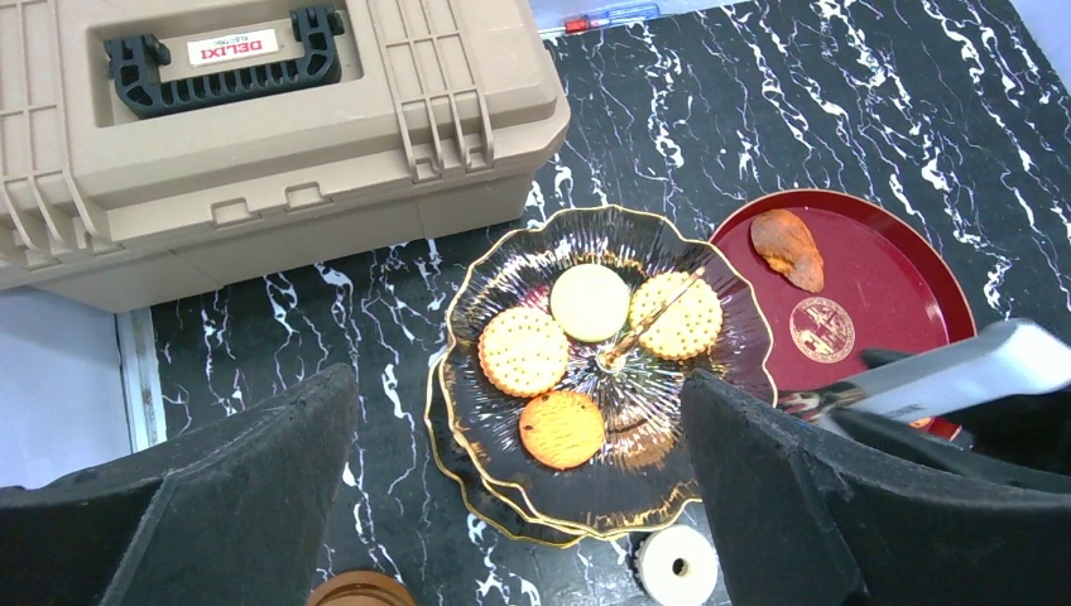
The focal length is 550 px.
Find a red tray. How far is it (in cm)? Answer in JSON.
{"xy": [891, 302], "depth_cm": 58.3}
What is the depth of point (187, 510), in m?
0.075
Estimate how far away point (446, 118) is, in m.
0.366
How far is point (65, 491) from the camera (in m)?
0.065
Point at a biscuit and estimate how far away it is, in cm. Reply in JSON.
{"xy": [563, 432], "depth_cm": 27.7}
